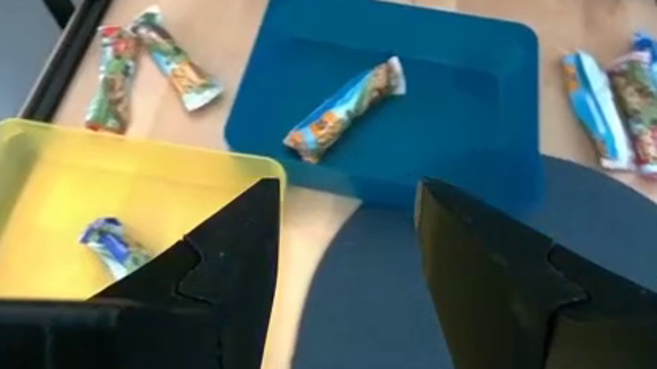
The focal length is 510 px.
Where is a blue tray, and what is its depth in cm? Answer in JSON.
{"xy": [451, 132], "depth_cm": 49.1}
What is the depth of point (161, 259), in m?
0.07
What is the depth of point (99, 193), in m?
0.47
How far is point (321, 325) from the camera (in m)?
0.41
